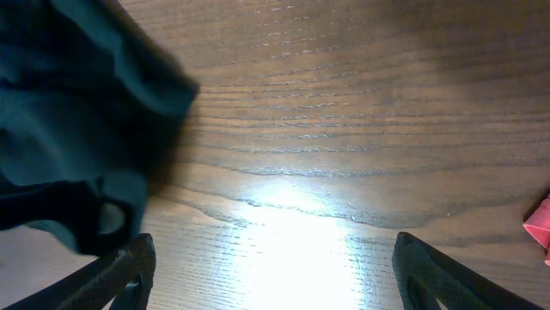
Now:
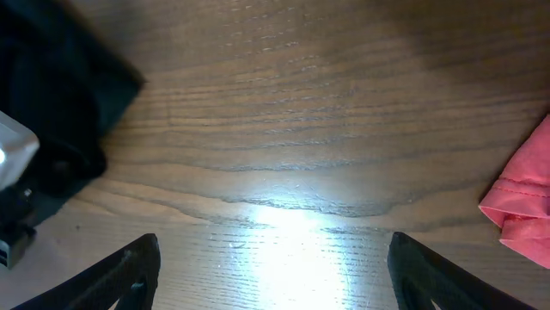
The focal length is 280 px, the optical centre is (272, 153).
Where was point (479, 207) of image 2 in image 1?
[524, 225]
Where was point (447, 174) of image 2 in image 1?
[490, 189]
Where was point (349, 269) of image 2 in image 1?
[378, 281]
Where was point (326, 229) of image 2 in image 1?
[356, 239]
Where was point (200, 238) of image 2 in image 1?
[222, 240]
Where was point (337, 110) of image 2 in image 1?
[376, 118]
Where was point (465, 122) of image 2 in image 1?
[513, 137]
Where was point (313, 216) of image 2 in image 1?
[343, 225]
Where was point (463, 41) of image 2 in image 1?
[518, 53]
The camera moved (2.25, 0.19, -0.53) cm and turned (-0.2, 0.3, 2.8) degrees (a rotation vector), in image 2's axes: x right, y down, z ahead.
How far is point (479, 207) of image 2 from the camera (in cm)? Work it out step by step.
Match in image 1: (524, 225)
Lens distortion: small
Corrected for the turn = (524, 225) rotated by (0.2, -0.3, -2.8) degrees = (524, 211)
Disparity in x = 524 - 479 = 45 px
Pixels from centre = 524 - 272 = 252 px
Depth = (focal length · move right - pixels from centre · move ahead) / disparity = (280 · 2.25 - 252 · (-0.53)) / 45 = (630 - (-133.56)) / 45 = 763.56 / 45 = 17.0 cm
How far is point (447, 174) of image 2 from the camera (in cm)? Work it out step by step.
Match in image 1: (490, 189)
Lens distortion: small
Corrected for the turn = (490, 189) rotated by (0.2, -0.3, -2.8) degrees = (489, 177)
Disparity in x = 489 - 447 = 42 px
Pixels from centre = 489 - 272 = 217 px
Depth = (focal length · move right - pixels from centre · move ahead) / disparity = (280 · 2.25 - 217 · (-0.53)) / 42 = (630 - (-115.01)) / 42 = 745.01 / 42 = 17.7 cm
